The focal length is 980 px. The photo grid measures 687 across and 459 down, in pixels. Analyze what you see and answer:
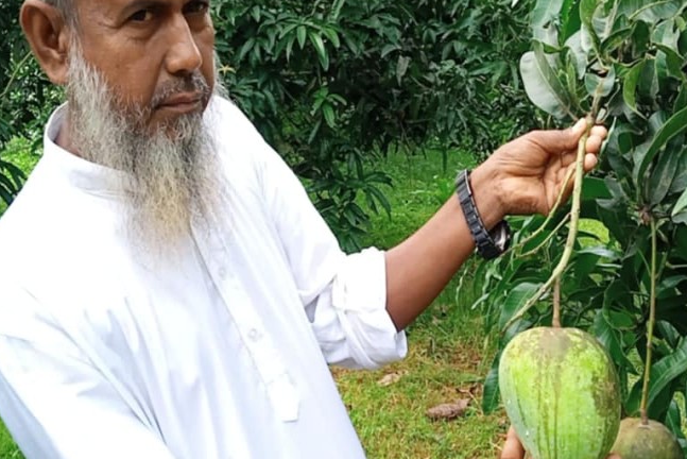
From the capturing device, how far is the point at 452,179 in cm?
691

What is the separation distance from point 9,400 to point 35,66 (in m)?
3.28

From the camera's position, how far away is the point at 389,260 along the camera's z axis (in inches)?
61.8

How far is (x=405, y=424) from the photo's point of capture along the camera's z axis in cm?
331

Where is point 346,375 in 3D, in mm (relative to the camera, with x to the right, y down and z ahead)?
(13, 563, 3800)

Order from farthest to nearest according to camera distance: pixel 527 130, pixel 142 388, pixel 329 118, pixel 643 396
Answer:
pixel 527 130
pixel 329 118
pixel 142 388
pixel 643 396

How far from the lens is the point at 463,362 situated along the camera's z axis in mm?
3836

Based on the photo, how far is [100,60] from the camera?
1.26 meters

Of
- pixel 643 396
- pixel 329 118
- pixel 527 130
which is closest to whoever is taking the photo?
pixel 643 396

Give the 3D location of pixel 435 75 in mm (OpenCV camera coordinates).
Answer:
(381, -632, 4038)

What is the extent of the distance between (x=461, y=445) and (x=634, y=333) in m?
1.99

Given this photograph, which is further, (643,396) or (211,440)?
(211,440)

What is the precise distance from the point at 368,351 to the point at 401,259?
0.16 m

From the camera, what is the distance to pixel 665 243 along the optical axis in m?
1.07

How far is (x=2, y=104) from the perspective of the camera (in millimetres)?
3798

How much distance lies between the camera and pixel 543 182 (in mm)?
1347

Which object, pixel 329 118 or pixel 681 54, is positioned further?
pixel 329 118

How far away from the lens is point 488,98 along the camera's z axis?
169 inches

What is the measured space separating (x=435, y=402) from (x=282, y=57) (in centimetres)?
140

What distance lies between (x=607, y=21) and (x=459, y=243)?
0.47m

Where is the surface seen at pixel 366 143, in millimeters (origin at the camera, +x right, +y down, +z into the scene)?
(102, -371, 4269)

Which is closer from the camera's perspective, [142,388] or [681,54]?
[681,54]

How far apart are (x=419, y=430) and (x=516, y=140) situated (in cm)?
205
